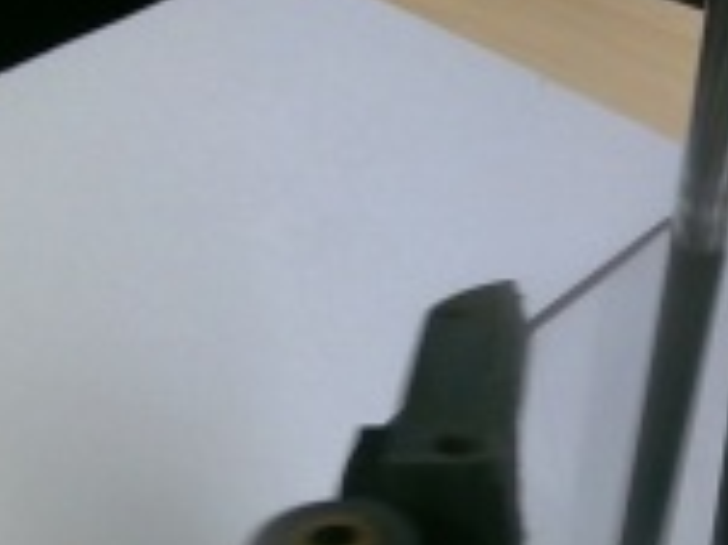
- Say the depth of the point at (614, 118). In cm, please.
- 32.7 cm
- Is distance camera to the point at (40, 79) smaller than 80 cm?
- yes
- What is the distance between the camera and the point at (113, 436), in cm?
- 27.1 cm
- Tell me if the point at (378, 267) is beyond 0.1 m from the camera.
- yes
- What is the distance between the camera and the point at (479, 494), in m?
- 0.076 m
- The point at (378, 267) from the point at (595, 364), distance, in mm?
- 191 mm
